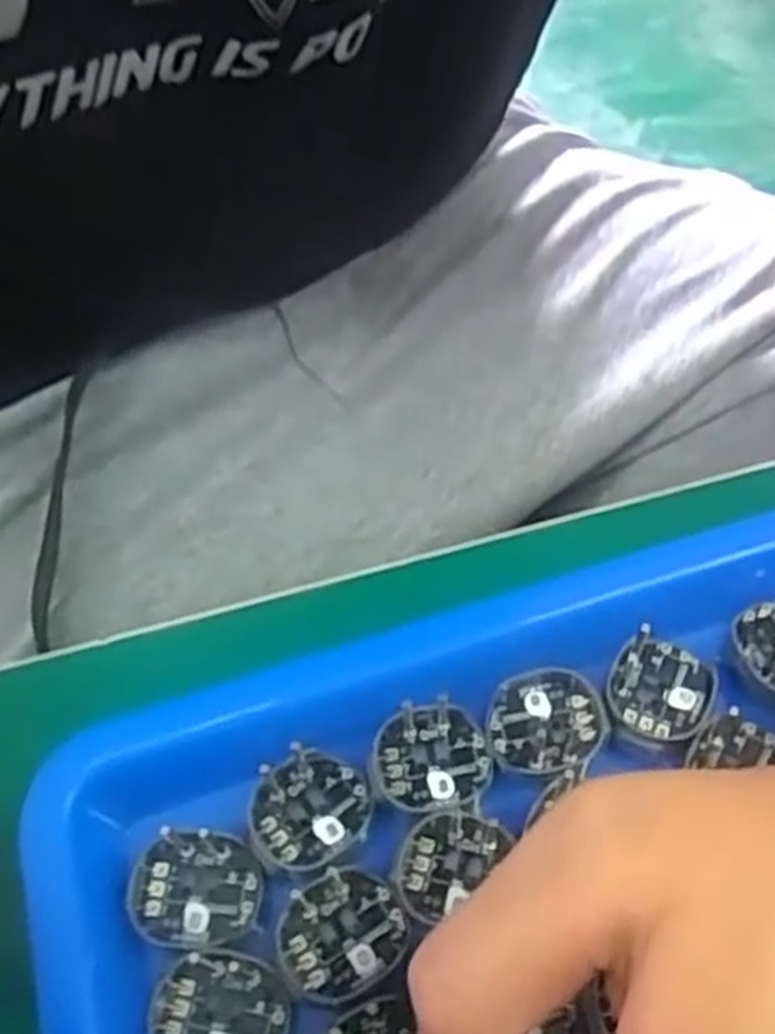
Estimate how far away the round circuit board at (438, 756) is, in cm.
23.6
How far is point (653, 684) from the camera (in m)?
0.244
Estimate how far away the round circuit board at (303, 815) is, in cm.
23.0
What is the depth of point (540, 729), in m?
0.238
